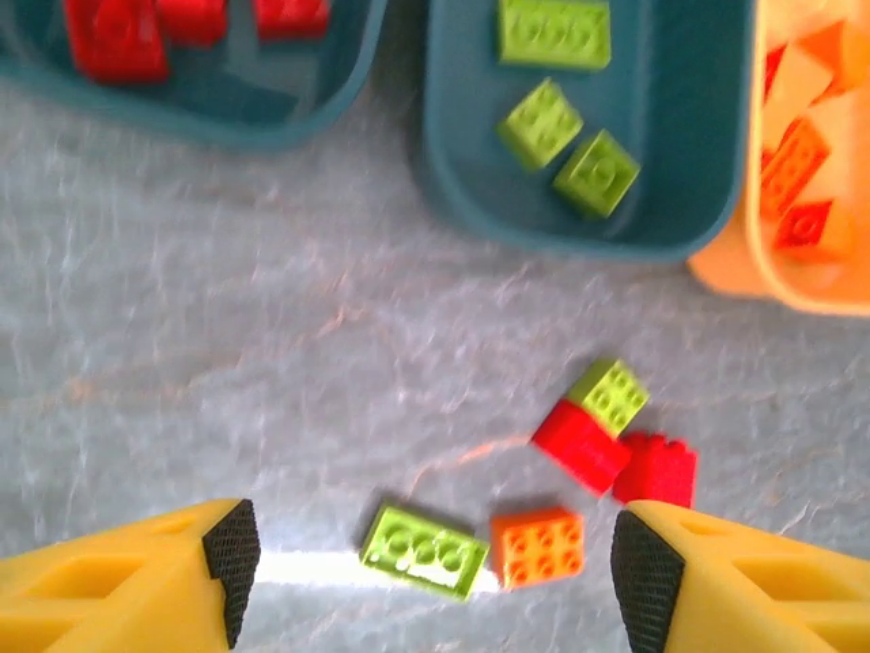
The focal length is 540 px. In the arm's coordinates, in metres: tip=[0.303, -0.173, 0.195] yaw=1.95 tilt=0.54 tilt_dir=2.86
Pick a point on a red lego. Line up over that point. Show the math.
Red lego: pixel (568, 436)
Where the gripper would land: (312, 388)
Error right in the image ≈ 0.137 m
Error up in the image ≈ -0.033 m
Image right, in the arm's axes = (cos(yaw), sin(yaw)) = (cos(1.95), sin(1.95)) = (-0.370, 0.929)
Image up, in the arm's axes = (-sin(yaw), cos(yaw)) = (-0.929, -0.370)
Move = error right × image right + error up × image up = 0.137 × (-0.370, 0.929) + (-0.033) × (-0.929, -0.370) = (-0.020, 0.139) m
Target = tip + move = (0.303, -0.173) + (-0.020, 0.139) = (0.283, -0.034) m
Distance to move = √((-0.020)² + 0.139²) = 0.140 m
Lined up before the move (within 0.02 m)? 0.140 ≥ 0.02, so no
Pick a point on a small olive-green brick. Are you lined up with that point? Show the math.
Small olive-green brick: pixel (608, 391)
Where the gripper would land: (312, 388)
Error right in the image ≈ 0.161 m
Error up in the image ≈ -0.009 m
Image right, in the arm's axes = (cos(yaw), sin(yaw)) = (cos(1.95), sin(1.95)) = (-0.370, 0.929)
Image up, in the arm's axes = (-sin(yaw), cos(yaw)) = (-0.929, -0.370)
Move = error right × image right + error up × image up = 0.161 × (-0.370, 0.929) + (-0.009) × (-0.929, -0.370) = (-0.051, 0.153) m
Target = tip + move = (0.303, -0.173) + (-0.051, 0.153) = (0.252, -0.020) m
Distance to move = √((-0.051)² + 0.153²) = 0.161 m
Lined up (within 0.02 m)? 0.161 ≥ 0.02, so no
